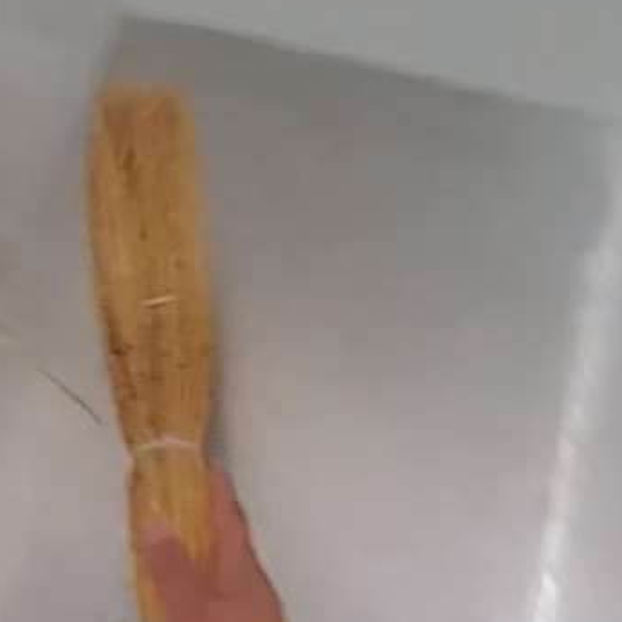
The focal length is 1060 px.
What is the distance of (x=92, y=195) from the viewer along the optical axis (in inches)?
26.98

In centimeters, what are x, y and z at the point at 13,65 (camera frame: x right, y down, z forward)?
(-35.6, -29.3, 126.6)

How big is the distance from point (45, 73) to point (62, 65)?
0.070 feet

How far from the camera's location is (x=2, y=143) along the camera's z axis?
1294 mm

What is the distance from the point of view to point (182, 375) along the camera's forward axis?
62.5 centimetres

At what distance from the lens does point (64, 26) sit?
4.167ft

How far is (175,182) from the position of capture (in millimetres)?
679

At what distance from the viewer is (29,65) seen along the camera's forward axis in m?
1.270

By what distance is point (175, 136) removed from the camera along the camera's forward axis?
2.264ft

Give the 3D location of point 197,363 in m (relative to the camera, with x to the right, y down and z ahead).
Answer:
(-0.069, 0.032, 0.639)

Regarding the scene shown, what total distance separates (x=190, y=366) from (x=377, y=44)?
2.480ft

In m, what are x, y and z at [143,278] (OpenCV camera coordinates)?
(-0.103, -0.020, 0.649)

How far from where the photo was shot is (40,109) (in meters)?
1.291

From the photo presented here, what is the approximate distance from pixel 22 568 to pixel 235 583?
30.8cm

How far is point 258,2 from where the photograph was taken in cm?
129.9

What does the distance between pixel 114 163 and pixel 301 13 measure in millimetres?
677

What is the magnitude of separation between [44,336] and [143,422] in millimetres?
241
